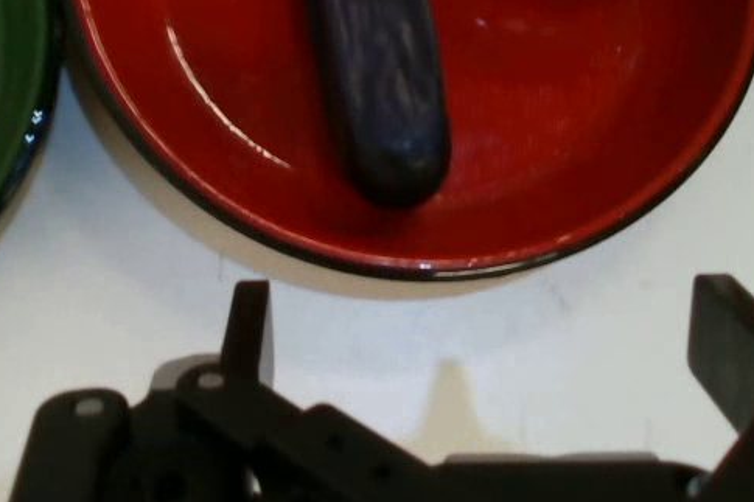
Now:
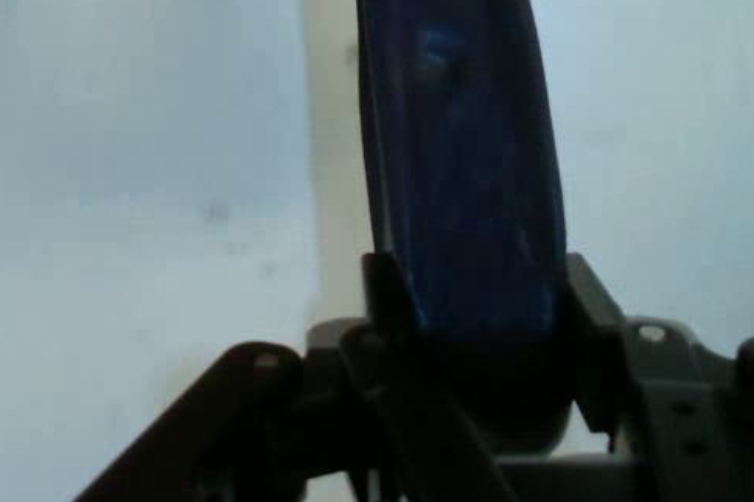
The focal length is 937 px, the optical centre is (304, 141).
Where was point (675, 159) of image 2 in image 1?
out of view
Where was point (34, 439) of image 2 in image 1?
out of view
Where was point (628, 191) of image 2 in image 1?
out of view
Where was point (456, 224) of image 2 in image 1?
out of view
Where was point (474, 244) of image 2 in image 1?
out of view
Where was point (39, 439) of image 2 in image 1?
out of view
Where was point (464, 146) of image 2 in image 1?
out of view
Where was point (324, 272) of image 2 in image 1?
out of view
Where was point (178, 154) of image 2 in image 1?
out of view
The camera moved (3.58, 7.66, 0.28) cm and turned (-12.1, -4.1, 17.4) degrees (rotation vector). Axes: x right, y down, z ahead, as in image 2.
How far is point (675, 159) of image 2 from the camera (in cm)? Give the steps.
In image 1: out of view, so can't triangulate
Depth ~ 31.3 cm
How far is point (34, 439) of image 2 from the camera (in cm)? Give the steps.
In image 1: out of view, so can't triangulate
Depth ~ 32.3 cm
